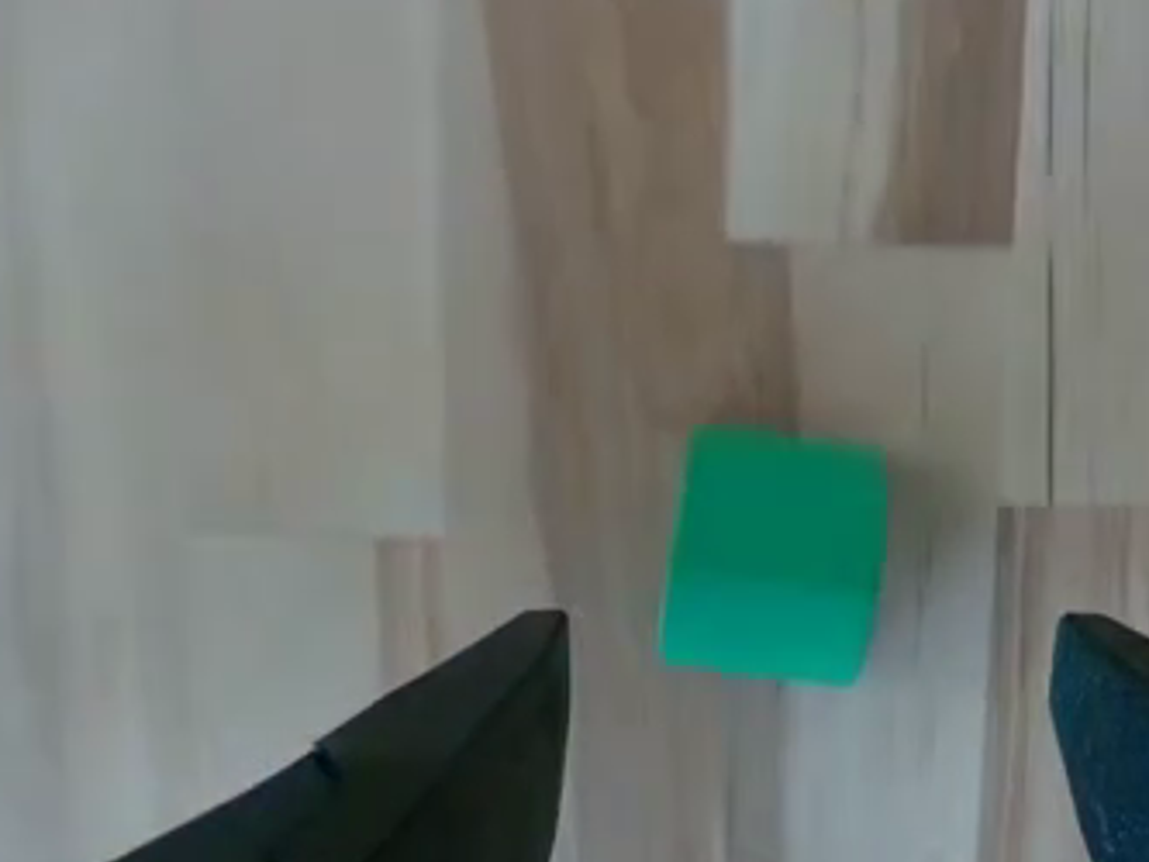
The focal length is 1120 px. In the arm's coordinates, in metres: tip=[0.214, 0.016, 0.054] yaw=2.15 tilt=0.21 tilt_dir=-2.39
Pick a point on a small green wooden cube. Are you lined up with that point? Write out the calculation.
Small green wooden cube: pixel (774, 549)
Going straight down, the gripper lands at: (813, 554)
Error right in the image ≈ -0.005 m
Error up in the image ≈ 0.001 m
Image right, in the arm's axes = (cos(yaw), sin(yaw)) = (cos(2.15), sin(2.15)) = (-0.547, 0.837)
Image up, in the arm's axes = (-sin(yaw), cos(yaw)) = (-0.837, -0.547)
Move = error right · image right + error up · image up = -0.005 · (-0.547, 0.837) + 0.001 · (-0.837, -0.547) = (0.002, -0.005) m
New position = tip + move = (0.214, 0.016) + (0.002, -0.005) = (0.216, 0.011) m
Distance to move = √(0.002² + (-0.005)²) = 0.005 m
Lined up (within 0.02 m)? 0.005 < 0.02, so yes
